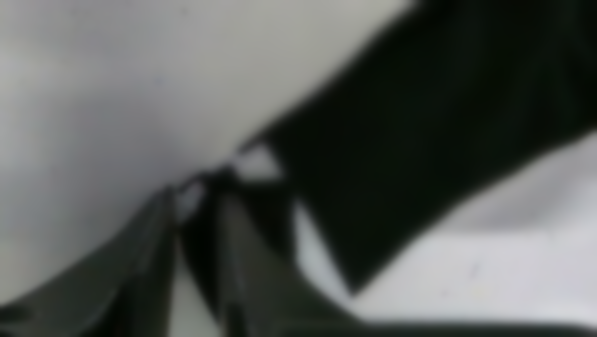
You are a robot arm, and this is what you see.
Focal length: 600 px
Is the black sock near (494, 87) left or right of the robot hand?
Going by the photo, right.

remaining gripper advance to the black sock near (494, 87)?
The black sock near (494, 87): 5.1 cm.

